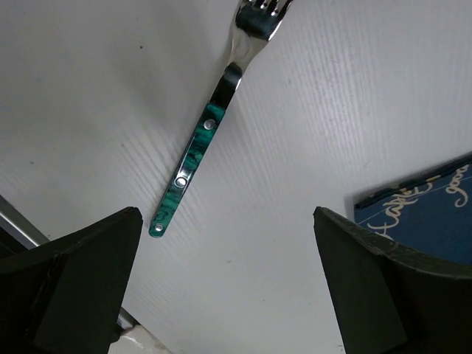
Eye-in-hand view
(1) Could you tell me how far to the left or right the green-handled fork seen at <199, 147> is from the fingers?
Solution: 19 mm left.
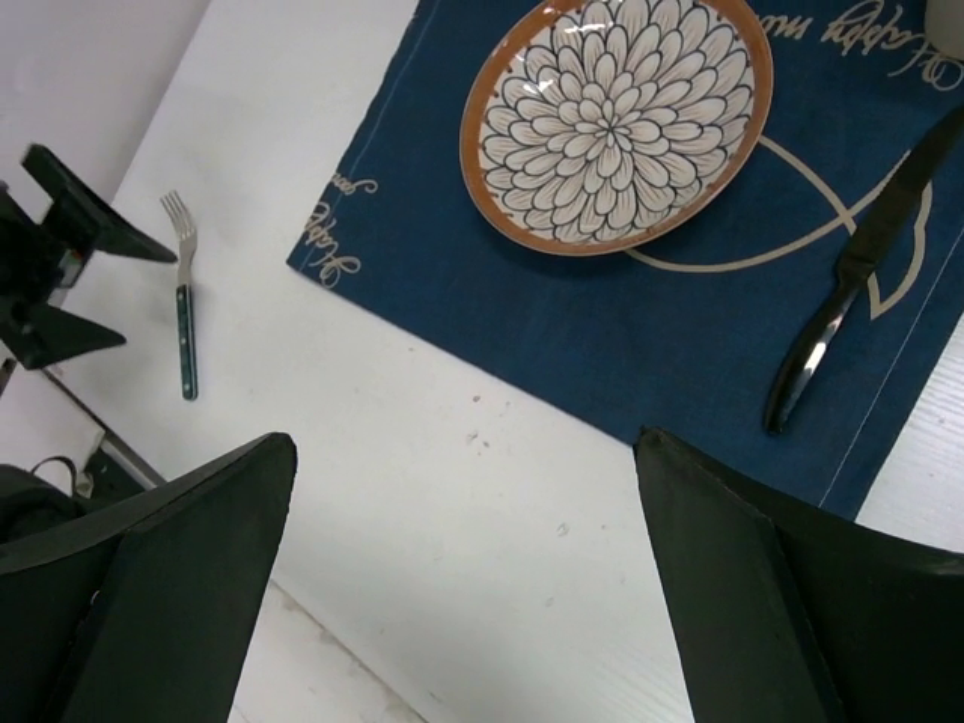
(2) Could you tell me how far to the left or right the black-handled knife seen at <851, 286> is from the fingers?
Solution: 212 mm right.
